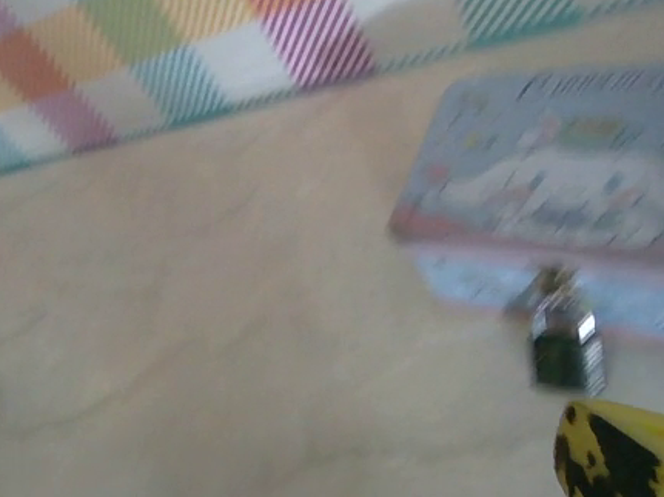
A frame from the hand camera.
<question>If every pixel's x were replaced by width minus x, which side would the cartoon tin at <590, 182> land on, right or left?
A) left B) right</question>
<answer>A)</answer>
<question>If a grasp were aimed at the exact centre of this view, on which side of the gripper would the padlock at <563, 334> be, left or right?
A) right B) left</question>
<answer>A)</answer>
